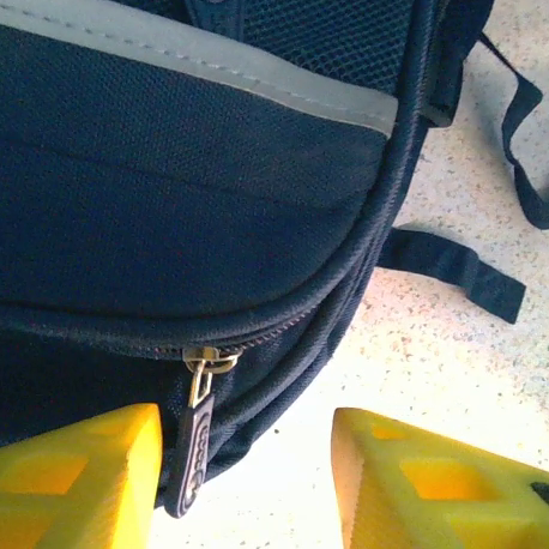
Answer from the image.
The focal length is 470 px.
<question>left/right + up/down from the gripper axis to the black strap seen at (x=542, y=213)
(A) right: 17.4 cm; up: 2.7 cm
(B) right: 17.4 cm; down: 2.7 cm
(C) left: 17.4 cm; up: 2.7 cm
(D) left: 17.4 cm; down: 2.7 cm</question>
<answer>(B) right: 17.4 cm; down: 2.7 cm</answer>
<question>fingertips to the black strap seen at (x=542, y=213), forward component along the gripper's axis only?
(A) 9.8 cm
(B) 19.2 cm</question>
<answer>(B) 19.2 cm</answer>
